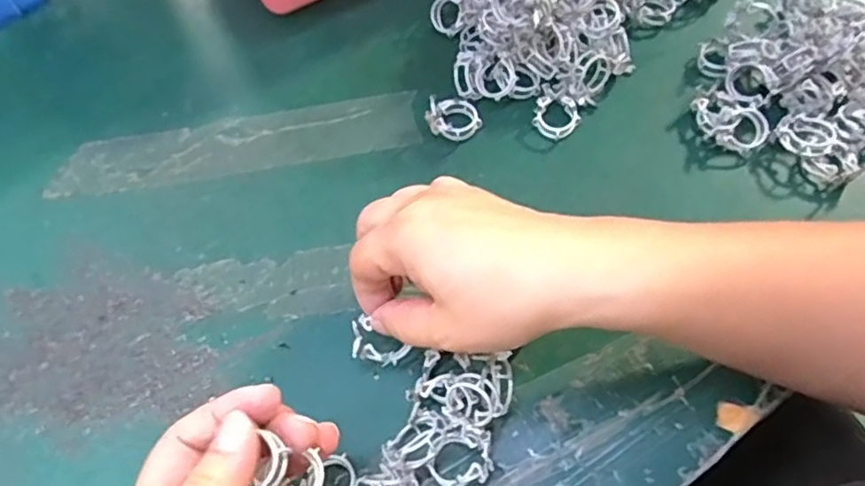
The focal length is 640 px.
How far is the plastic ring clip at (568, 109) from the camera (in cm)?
39.4
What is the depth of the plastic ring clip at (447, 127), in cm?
39.9
